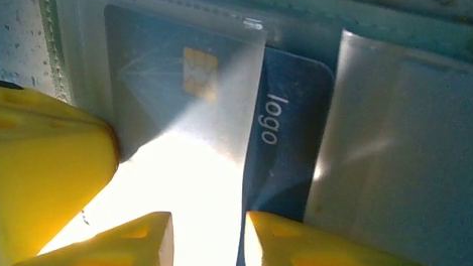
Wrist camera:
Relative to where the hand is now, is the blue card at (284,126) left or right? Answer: Right.
